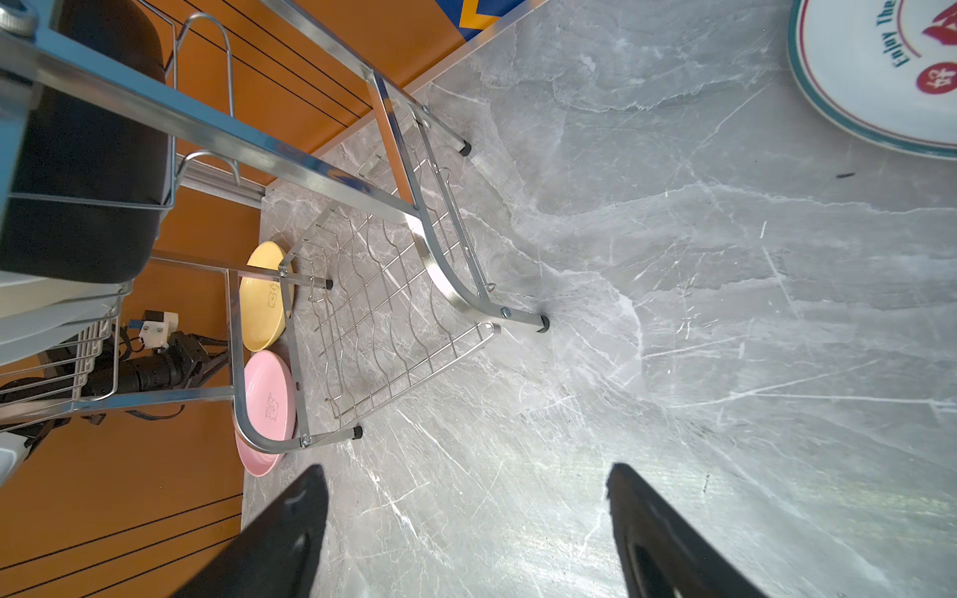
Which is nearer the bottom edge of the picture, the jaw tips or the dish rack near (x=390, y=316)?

the jaw tips

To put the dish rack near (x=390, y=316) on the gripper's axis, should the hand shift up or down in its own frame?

down

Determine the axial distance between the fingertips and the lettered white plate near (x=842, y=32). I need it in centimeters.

21.1 cm

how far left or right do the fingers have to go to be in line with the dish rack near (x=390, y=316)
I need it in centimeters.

left 10.1 cm

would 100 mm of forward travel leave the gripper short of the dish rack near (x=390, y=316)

yes

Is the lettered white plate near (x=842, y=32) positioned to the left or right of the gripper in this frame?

right

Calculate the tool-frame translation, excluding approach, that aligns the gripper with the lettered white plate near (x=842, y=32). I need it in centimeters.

right 25.7 cm, up 13.1 cm

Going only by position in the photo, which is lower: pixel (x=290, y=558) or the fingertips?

pixel (x=290, y=558)

